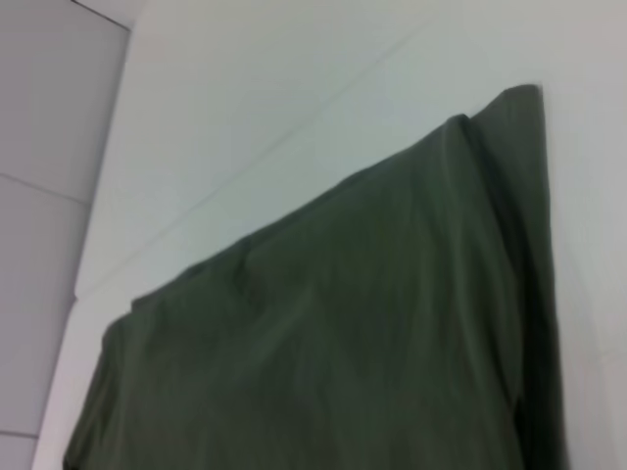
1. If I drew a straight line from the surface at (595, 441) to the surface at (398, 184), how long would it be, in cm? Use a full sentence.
In the real scene, the surface at (595, 441) and the surface at (398, 184) are separated by 18 centimeters, point to point.
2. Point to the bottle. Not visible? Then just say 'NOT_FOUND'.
NOT_FOUND
